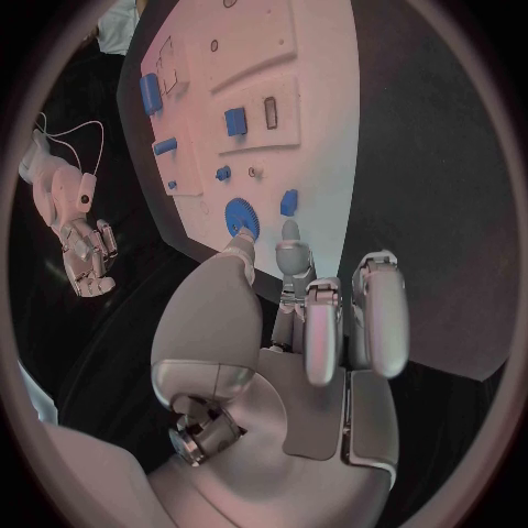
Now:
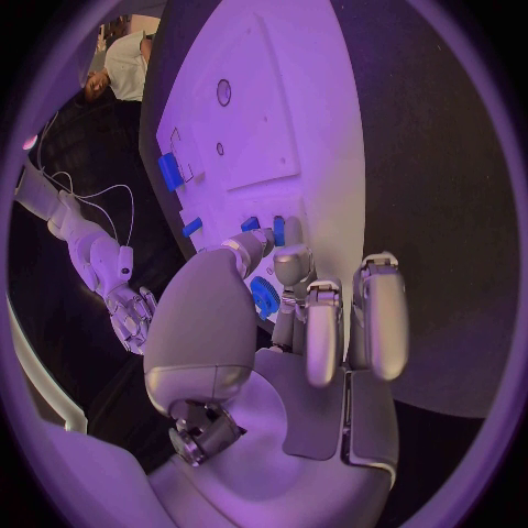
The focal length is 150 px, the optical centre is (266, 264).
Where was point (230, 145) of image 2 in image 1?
[226, 39]
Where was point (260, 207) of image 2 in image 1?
[248, 95]
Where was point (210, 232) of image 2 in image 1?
[184, 154]
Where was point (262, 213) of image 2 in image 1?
[250, 102]
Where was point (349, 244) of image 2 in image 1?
[346, 126]
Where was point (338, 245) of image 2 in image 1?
[334, 128]
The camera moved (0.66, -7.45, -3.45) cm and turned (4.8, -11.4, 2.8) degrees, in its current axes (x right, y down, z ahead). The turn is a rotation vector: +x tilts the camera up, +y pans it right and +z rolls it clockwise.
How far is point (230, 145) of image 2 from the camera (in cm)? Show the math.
Match in image 1: (226, 39)
Lens distortion: too large to triangulate
Estimated depth ≈ 13.7 cm
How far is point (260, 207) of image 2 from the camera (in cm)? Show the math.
Match in image 1: (248, 95)
Lens distortion: too large to triangulate
Estimated depth ≈ 15.9 cm
